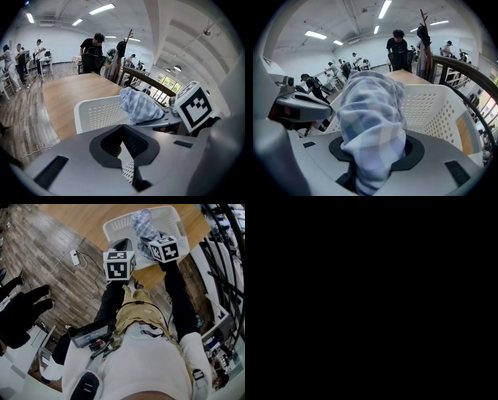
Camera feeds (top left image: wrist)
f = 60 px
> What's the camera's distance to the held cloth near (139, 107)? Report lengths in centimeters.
Somewhere near 13.1 centimeters.
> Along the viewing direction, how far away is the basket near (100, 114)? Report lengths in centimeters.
20.0 centimeters.
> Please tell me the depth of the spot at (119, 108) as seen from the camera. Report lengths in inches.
Somewhere near 10.2 inches.
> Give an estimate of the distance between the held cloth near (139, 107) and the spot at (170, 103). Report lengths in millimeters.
~101 millimeters
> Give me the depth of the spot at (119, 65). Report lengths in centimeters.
I'd estimate 105.3 centimeters.
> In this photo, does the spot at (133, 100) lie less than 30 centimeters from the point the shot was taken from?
Yes.
